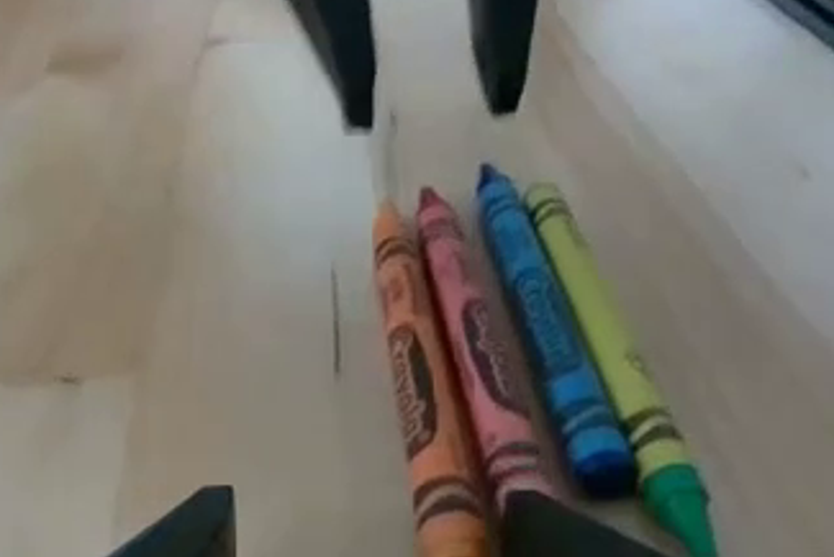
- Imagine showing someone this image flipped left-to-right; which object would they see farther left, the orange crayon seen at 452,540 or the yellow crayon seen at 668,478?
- The yellow crayon
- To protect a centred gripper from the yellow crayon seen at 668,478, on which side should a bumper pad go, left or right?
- Right
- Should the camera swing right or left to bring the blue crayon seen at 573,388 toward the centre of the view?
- Right
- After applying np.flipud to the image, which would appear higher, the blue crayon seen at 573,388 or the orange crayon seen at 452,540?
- The orange crayon
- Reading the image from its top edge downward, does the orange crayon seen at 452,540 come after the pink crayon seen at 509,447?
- Yes
